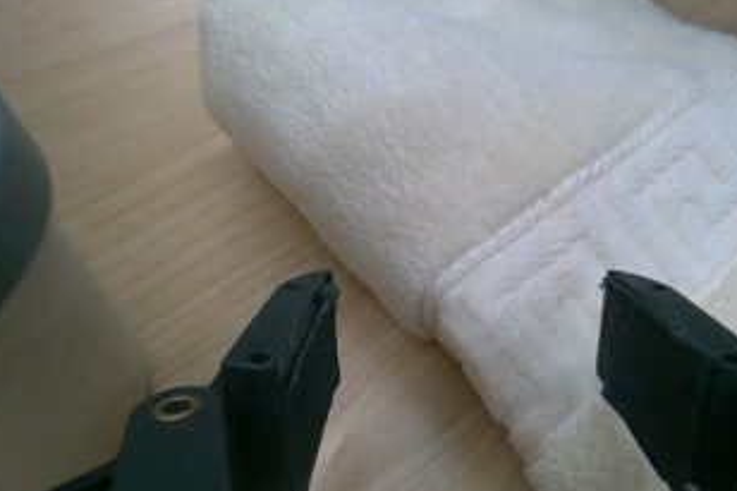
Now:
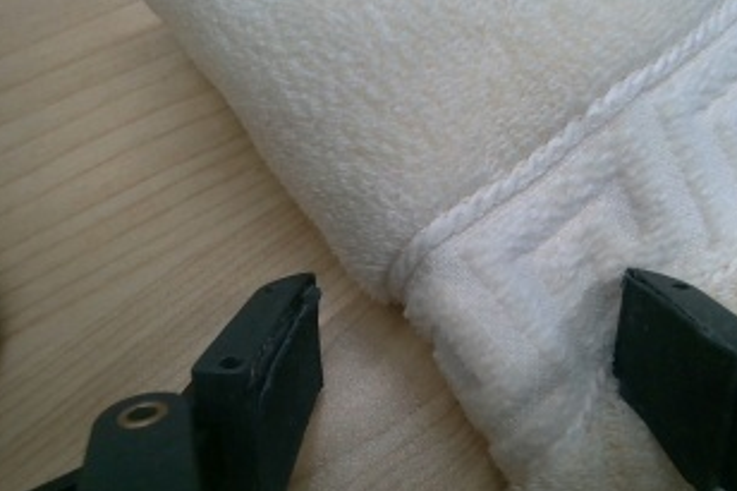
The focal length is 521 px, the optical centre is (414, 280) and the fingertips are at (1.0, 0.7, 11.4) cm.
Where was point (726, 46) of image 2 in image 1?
[650, 150]
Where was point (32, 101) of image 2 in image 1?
[152, 215]
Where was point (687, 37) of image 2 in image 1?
[617, 146]
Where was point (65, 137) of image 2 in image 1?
[178, 241]
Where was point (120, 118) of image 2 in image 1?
[216, 223]
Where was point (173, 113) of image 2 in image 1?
[253, 217]
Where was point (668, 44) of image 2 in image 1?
[603, 151]
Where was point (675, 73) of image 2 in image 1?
[613, 168]
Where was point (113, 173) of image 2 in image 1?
[214, 266]
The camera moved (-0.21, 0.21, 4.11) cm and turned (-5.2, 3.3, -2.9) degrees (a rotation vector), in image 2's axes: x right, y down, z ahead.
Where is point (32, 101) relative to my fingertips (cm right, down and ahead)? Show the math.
In image 1: (152, 215)
Lens distortion: small
With the camera's turn undone = (152, 215) rotated by (5.2, -3.3, 2.9) degrees = (113, 149)
Disparity in x = 113 − 32 = 81 px
Pixels from centre = 113 − 414 = -301 px
Depth = (focal length × move right − pixels from centre × move ahead) ÷ disparity = (521 × (-0.21) − (-301) × 4.11) ÷ 81 = (-109.41 − (-1237.11)) ÷ 81 = 1127.7 ÷ 81 = 13.9 cm
Right of the camera ≈ -10.3 cm
Down from the camera ≈ -4.9 cm
Offset = (right, down, depth) − fingertips = (-10.3, -4.9, 13.9) − (1.0, 0.7, 11.4) = (-11.3, -5.6, 2.5) cm
Is that point where the fingertips would close? no
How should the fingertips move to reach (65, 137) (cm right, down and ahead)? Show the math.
In image 1: (178, 241)
Lens distortion: small
With the camera's turn undone = (178, 241) rotated by (5.2, -3.3, 2.9) degrees = (141, 178)
Disparity in x = 141 − 65 = 76 px
Pixels from centre = 141 − 414 = -273 px
Depth = (focal length × move right − pixels from centre × move ahead) ÷ disparity = (521 × (-0.21) − (-273) × 4.11) ÷ 76 = (-109.41 − (-1122.03)) ÷ 76 = 1012.62 ÷ 76 = 13.3 cm
Right of the camera = (x − centre x) × depth ÷ focal length = (65 − 414) × 13.3 ÷ 521 = -8.9 cm
Down from the camera = (y − centre y) × depth ÷ focal length = (137 − 280) × 13.3 ÷ 521 = -3.7 cm
Offset = (right, down, depth) − fingertips = (-8.9, -3.7, 13.3) − (1.0, 0.7, 11.4) = (-9.9, -4.4, 1.9) cm
Is that point where the fingertips would close? no
